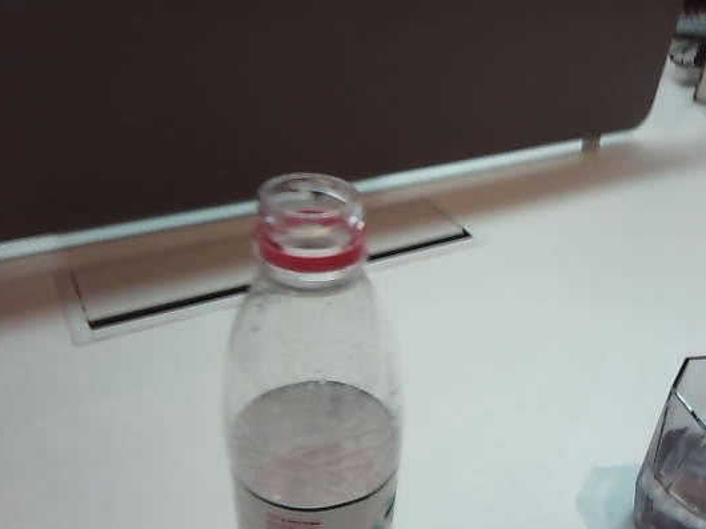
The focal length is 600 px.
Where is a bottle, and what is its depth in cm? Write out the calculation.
Pixel: (312, 392)
Endpoints: (225, 397), (398, 397)
Apparent size = 398 - 225 = 173 px
Actual size ≈ 5.7 cm
Depth = focal length · actual size / apparent size = 600 · 5.7 / 173 = 19.8 cm
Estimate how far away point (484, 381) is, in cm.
45.2
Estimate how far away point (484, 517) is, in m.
0.354
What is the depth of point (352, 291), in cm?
18.1
